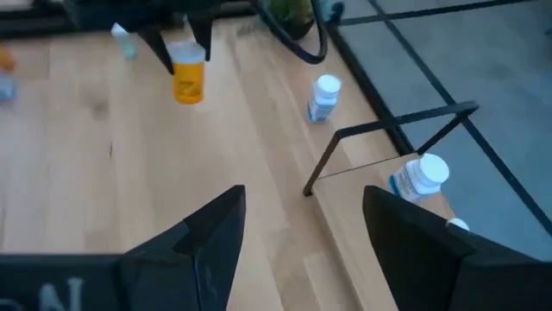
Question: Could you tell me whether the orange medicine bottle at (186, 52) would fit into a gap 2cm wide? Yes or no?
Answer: no

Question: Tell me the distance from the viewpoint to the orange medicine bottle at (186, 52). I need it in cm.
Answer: 32.2cm

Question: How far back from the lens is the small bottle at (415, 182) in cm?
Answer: 36.6cm

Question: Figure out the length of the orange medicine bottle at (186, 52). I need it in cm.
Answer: 7.6cm

